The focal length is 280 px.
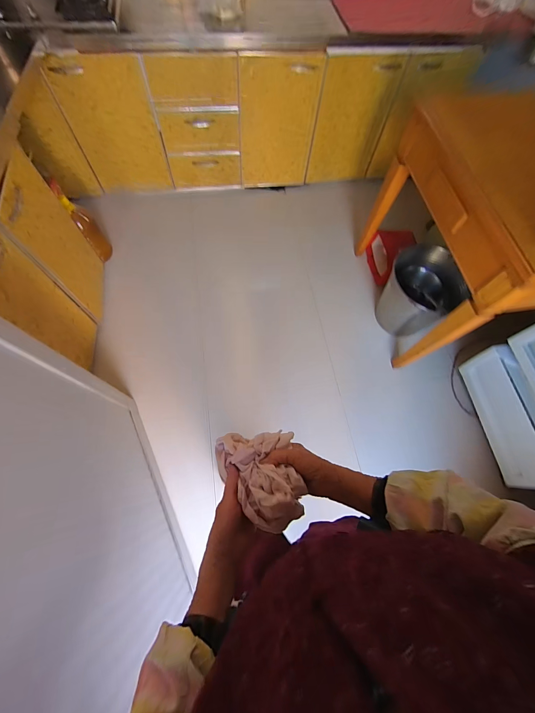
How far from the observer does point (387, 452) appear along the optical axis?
162.7 centimetres

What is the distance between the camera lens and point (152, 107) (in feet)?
4.56

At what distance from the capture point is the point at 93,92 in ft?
4.21

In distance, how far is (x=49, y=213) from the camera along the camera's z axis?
103.6cm

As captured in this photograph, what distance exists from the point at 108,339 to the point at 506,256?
157.8 centimetres

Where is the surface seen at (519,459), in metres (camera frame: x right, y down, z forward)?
(0.941, 0.386, 1.033)

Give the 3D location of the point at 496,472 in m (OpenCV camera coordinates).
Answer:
(0.957, 0.487, 1.158)

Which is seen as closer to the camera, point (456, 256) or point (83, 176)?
point (456, 256)

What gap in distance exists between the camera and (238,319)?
135.1 centimetres

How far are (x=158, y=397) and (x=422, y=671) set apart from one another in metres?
1.34

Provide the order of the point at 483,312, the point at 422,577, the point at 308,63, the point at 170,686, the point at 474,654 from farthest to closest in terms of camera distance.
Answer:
1. the point at 308,63
2. the point at 483,312
3. the point at 170,686
4. the point at 422,577
5. the point at 474,654

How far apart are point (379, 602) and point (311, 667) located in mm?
55

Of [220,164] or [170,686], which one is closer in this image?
[170,686]

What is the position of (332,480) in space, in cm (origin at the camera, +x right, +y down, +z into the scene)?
(9.2, 17.7, 39.4)

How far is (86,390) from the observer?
81.8cm

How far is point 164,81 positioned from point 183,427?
5.363 ft

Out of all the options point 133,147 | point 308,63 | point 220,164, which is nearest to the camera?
point 308,63

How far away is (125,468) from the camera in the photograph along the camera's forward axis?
90.8 centimetres

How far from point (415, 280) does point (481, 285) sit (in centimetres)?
57.3

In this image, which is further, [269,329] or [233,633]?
[269,329]

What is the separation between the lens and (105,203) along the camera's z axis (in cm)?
172.5

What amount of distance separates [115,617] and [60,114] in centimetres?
198.5

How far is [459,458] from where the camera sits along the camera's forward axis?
131.3cm
